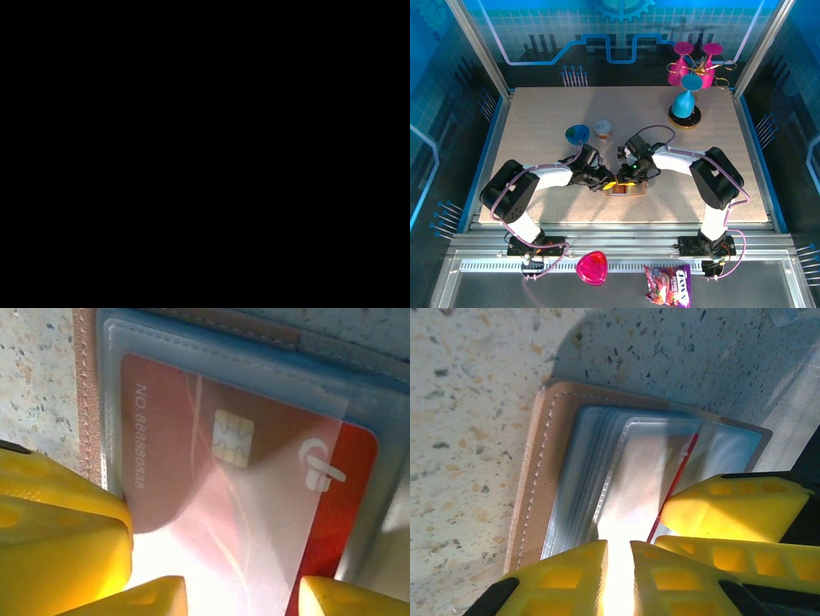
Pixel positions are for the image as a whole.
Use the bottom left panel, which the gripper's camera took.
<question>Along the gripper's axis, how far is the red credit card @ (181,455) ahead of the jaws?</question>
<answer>Depth-wise, along the approach, the red credit card @ (181,455) lies in front of the fingers by 1.4cm.</answer>
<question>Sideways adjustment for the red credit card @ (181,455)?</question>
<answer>The arm's lateral step to align the jaws with the red credit card @ (181,455) is 1.4cm to the left.</answer>
